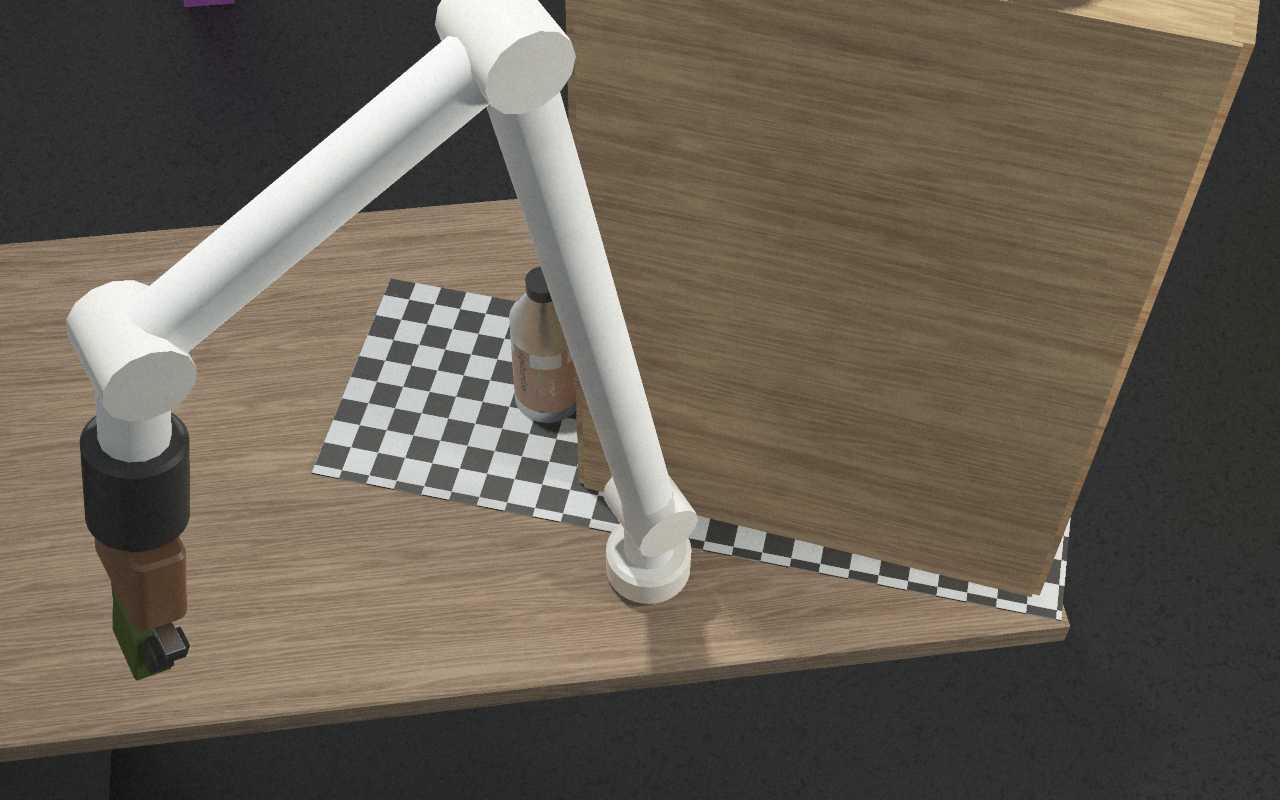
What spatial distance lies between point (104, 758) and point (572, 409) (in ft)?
3.474

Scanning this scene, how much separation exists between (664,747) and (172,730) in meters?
1.045

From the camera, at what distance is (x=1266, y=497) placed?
2.595 meters

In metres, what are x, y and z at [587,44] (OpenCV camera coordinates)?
(-0.034, -0.229, 1.121)

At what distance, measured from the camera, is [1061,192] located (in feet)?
3.633

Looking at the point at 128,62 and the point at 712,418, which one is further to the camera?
the point at 128,62

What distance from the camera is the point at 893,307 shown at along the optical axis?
123.7cm

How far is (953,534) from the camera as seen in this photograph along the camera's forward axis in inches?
56.55

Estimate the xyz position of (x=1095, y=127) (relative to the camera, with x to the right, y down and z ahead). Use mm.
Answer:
(277, -166, 1058)

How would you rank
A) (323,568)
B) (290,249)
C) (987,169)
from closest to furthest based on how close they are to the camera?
(290,249) < (987,169) < (323,568)

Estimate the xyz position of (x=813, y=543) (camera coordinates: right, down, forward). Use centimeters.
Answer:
(15.0, 12.4, 150.5)

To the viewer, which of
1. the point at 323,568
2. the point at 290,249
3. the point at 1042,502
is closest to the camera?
the point at 290,249

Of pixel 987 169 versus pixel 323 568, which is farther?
pixel 323 568

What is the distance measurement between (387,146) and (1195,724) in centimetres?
178.6

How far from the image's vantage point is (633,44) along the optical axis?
111.0cm

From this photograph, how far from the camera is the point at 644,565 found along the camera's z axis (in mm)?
1443

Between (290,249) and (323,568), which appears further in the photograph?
(323,568)

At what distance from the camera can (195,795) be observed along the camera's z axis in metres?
2.291

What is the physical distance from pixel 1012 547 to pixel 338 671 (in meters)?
0.562

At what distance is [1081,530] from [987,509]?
1.222 metres

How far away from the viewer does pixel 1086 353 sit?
1.219 meters

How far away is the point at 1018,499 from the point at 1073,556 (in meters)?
1.211

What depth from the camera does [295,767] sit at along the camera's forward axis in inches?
91.21
